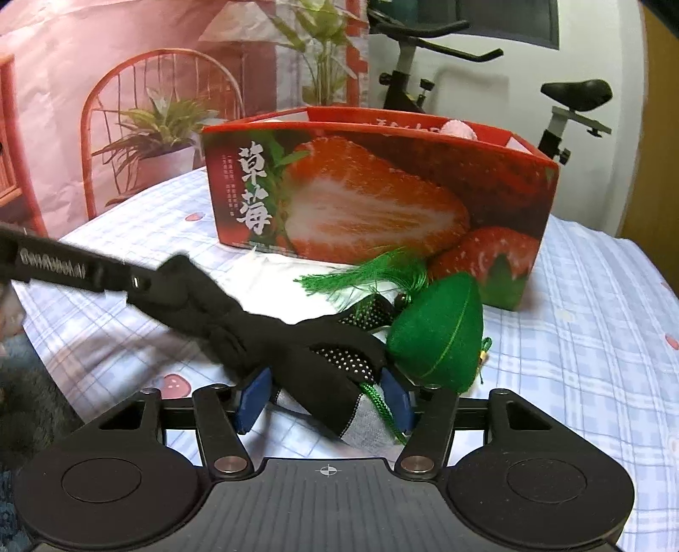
Is the camera closer to the spot at pixel (509, 409) than to the spot at pixel (223, 314)? Answer yes or no.
Answer: yes
Is the camera closer to the spot at pixel (550, 241) than to the spot at pixel (147, 195)? Answer yes or no.
Answer: yes
Is the camera closer to the spot at pixel (278, 449) than to the spot at pixel (330, 57)? Answer yes or no.
Answer: yes
